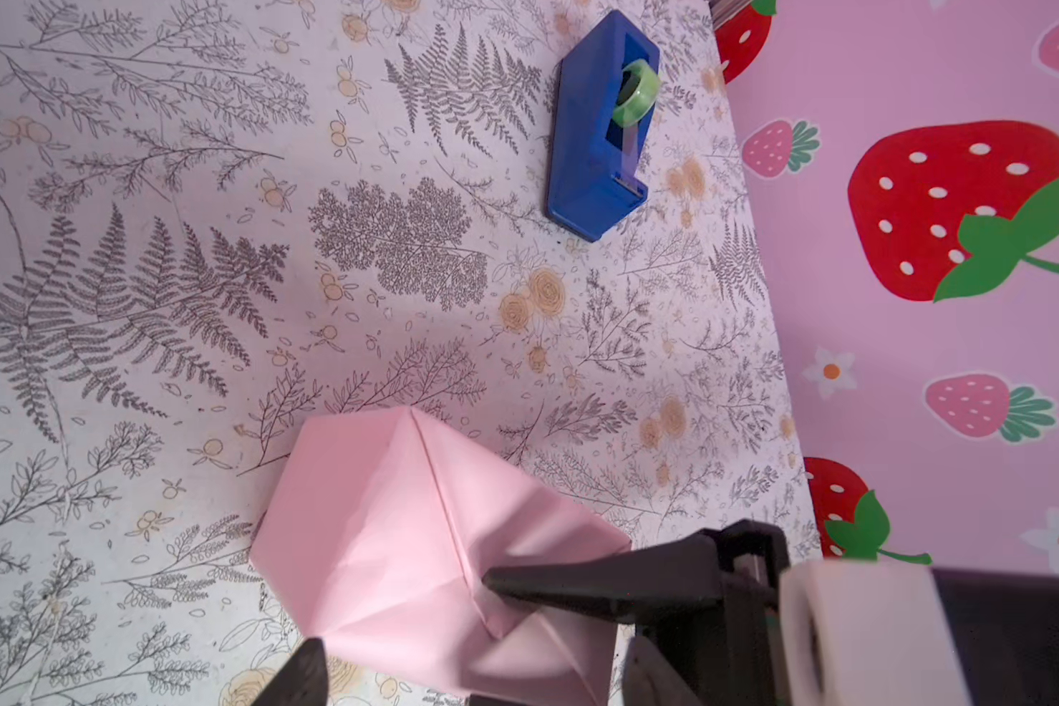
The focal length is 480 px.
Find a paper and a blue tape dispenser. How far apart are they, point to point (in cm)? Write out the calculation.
Paper: at (384, 532), depth ≈ 16.1 cm
Blue tape dispenser: at (603, 122), depth ≈ 37.9 cm
Gap across the image ≈ 27.3 cm
Depth gap = 37.9 − 16.1 = 21.8 cm
Distance = √(gap across the image² + depth gap²) = √(27.3² + 21.8²) = 34.9 cm
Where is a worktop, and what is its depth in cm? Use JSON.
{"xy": [109, 160], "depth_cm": 24.4}
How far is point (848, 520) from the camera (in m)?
0.635
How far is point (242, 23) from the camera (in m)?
0.289
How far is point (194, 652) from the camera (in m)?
0.239
